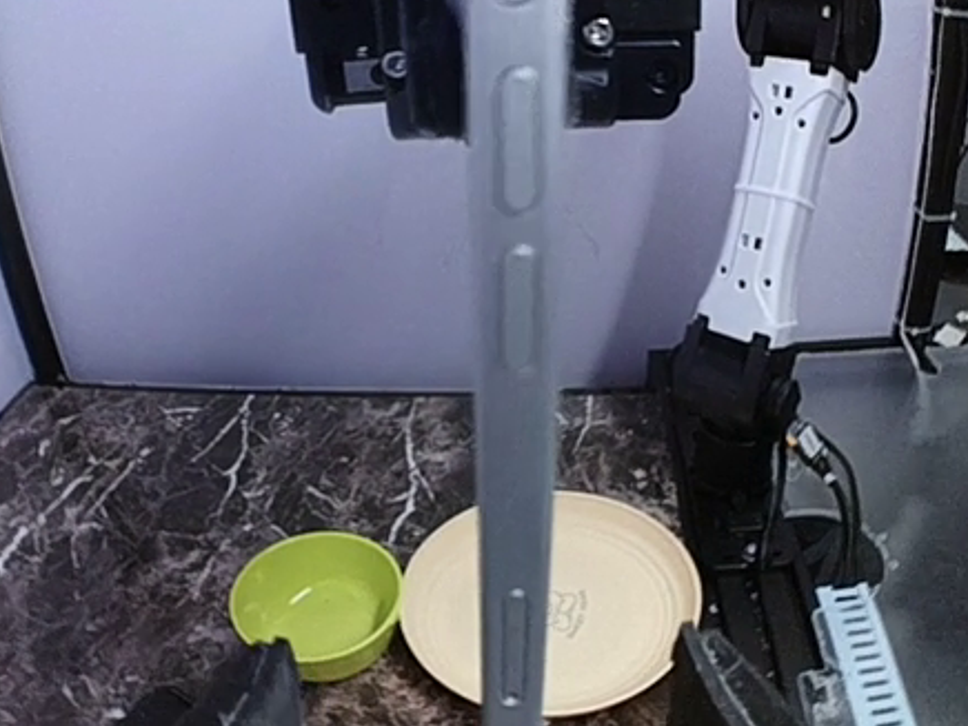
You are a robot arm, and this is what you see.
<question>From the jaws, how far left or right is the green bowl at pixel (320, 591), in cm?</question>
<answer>Approximately 10.7 cm left.</answer>
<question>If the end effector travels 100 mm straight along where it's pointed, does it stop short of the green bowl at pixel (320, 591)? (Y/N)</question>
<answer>Y.</answer>
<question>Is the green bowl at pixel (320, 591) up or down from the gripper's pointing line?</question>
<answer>Move the gripper down.</answer>
